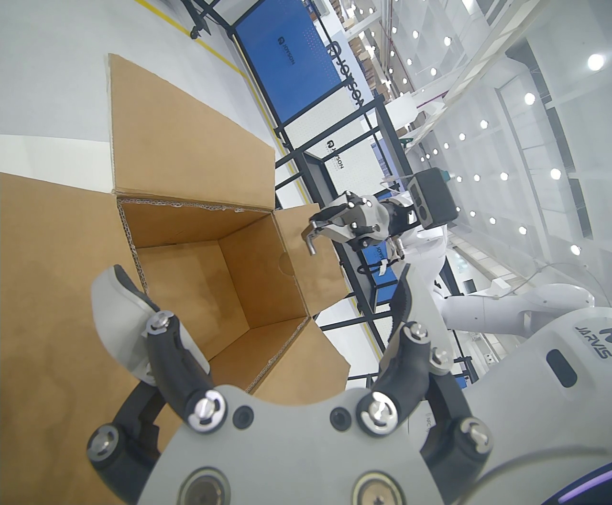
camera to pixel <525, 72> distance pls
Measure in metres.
Maybe 3.38 m.
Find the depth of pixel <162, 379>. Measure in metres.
That's 0.07 m.
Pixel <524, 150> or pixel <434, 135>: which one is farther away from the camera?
The more distant is pixel <434, 135>.
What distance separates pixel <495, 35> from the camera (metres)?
Somewhere near 2.77 m.
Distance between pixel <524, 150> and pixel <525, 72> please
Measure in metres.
About 1.29 m apart.
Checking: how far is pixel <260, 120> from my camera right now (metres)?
About 2.75 m from the camera.
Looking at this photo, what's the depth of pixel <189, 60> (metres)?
Around 1.85 m.
